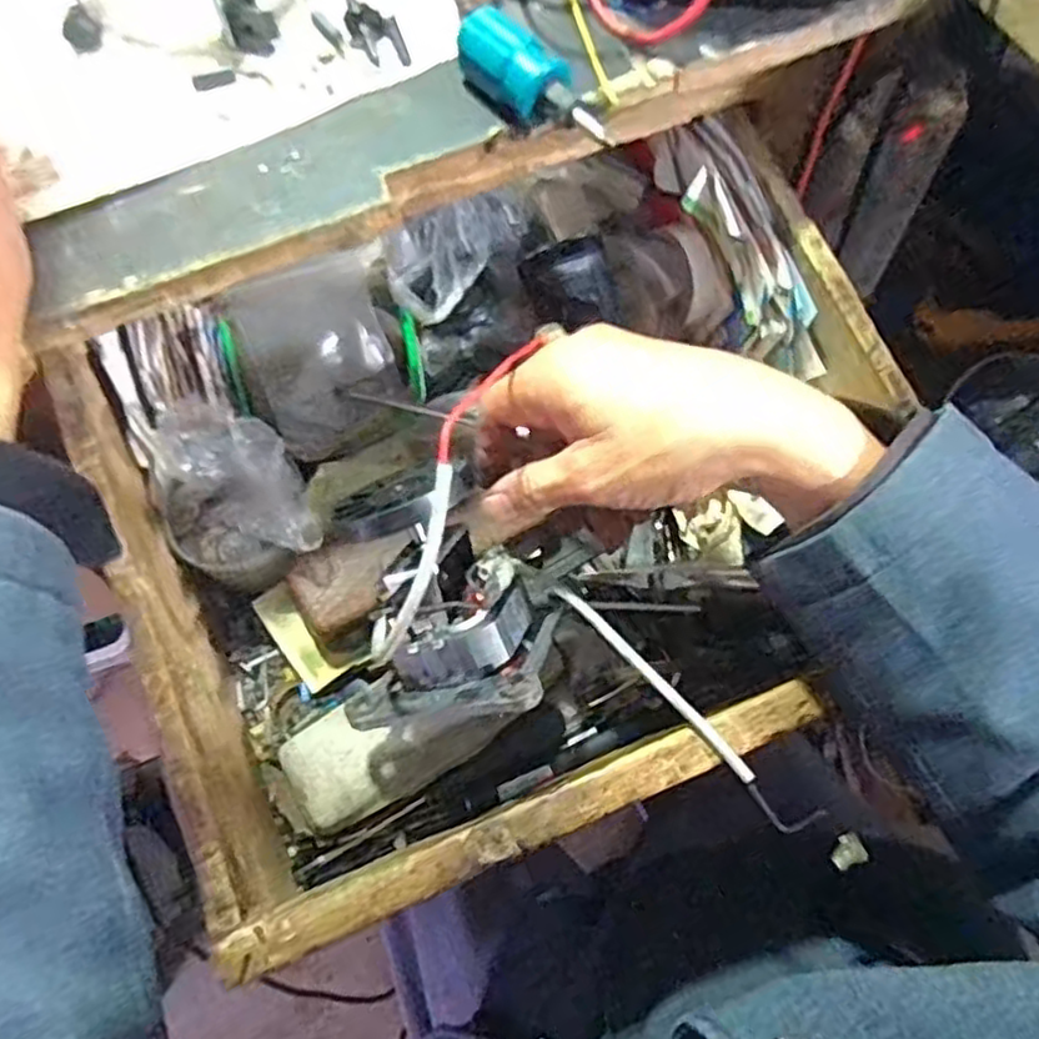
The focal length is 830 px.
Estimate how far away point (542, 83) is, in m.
0.331
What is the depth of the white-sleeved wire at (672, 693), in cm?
36.4
